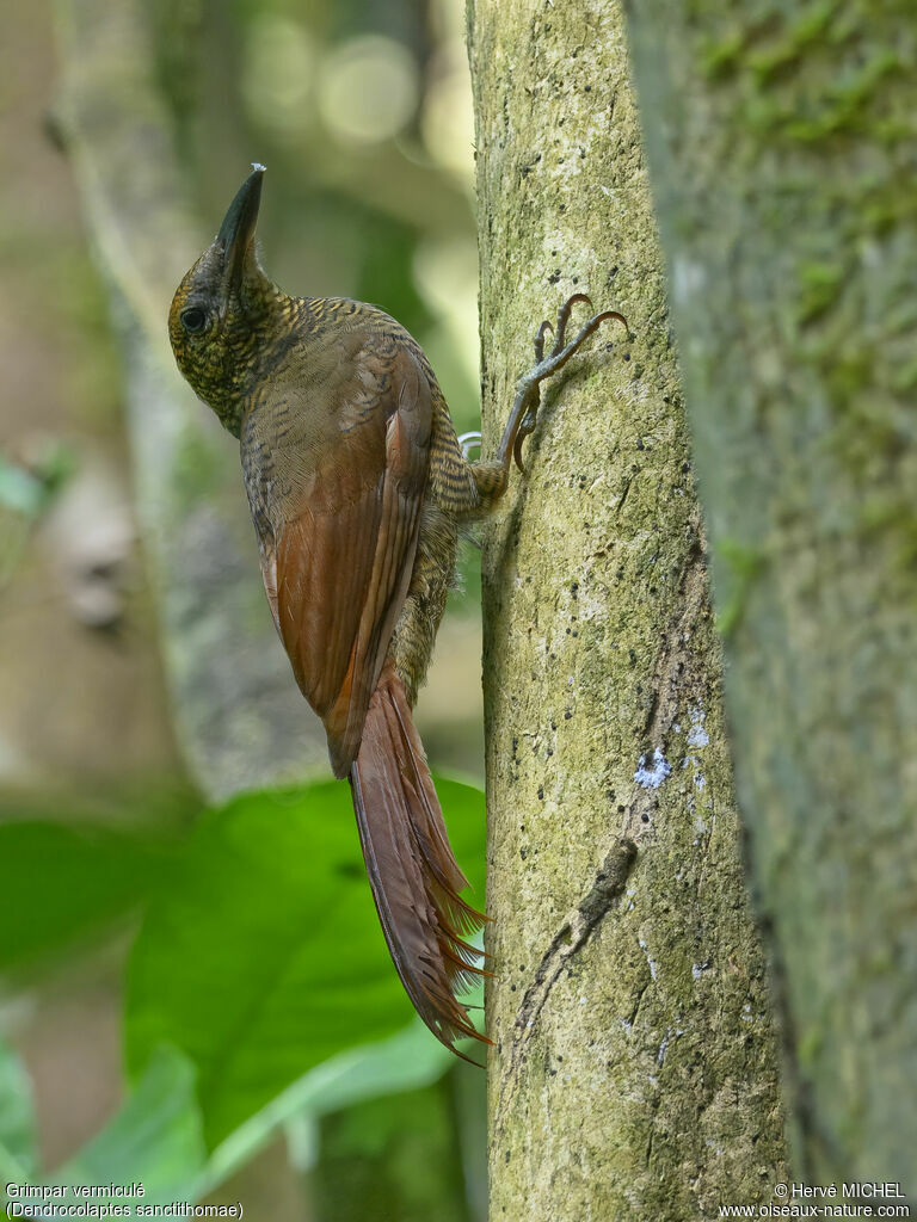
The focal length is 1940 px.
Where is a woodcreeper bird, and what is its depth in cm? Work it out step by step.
Pixel: (358, 550)
Opposite edges: (254, 165), (450, 1045)
Size in pixels = sqrt((450 - 254)^2 + (1045 - 165)^2) = 902 px
True size ≈ 28.0 cm
Depth = focal length * true size / size in pixels = 1940 * 28.0 / 902 = 60.2 cm
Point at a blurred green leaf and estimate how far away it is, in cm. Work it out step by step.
Pixel: (274, 946)
Opposite edges: (139, 1071), (439, 781)
Size in pixels = sqrt((439 - 139)^2 + (1071 - 781)^2) = 417 px
True size ≈ 12.9 cm
Depth = focal length * true size / size in pixels = 1940 * 12.9 / 417 = 60.0 cm
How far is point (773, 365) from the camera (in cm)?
32.7
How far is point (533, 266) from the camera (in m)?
0.518
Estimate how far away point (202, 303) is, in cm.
68.6
